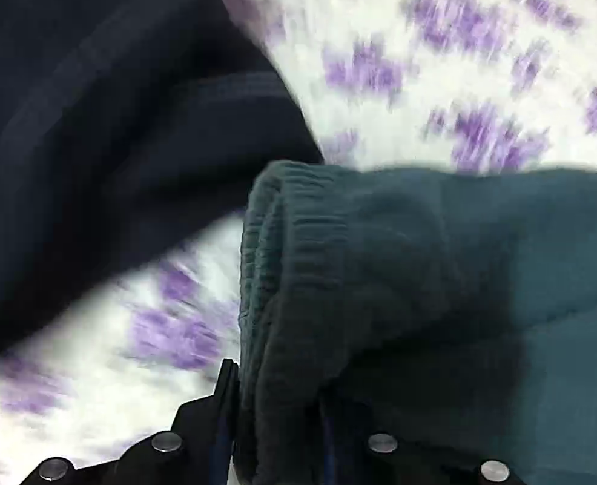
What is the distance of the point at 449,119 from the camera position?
0.548ft

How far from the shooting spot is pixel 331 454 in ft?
0.228

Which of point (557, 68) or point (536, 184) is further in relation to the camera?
point (557, 68)

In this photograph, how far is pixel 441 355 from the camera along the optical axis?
12.0cm

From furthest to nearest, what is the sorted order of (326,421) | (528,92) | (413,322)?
(528,92)
(413,322)
(326,421)

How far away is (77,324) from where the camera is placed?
0.463 feet

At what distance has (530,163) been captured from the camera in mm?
156

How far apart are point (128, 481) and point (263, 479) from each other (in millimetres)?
53

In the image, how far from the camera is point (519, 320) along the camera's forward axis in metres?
0.121

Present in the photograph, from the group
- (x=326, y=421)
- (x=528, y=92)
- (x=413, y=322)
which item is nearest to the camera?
(x=326, y=421)

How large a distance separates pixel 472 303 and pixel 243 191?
0.310 feet

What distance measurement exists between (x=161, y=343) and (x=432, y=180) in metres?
0.122

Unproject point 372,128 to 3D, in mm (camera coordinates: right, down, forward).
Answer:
(34, -53, 164)

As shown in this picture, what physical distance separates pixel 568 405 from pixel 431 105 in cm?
14.9

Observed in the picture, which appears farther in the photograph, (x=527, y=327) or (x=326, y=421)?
(x=527, y=327)

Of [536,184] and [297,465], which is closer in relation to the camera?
[297,465]

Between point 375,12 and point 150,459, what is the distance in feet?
0.781

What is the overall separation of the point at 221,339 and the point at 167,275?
34 millimetres

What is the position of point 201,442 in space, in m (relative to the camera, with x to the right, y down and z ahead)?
(-0.021, 0.043, 0.071)

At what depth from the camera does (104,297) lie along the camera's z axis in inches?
5.59

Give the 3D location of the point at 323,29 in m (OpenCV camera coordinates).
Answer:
(0.016, -0.121, 0.187)

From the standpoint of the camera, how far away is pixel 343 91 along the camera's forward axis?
172 millimetres

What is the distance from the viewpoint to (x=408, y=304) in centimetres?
11.1
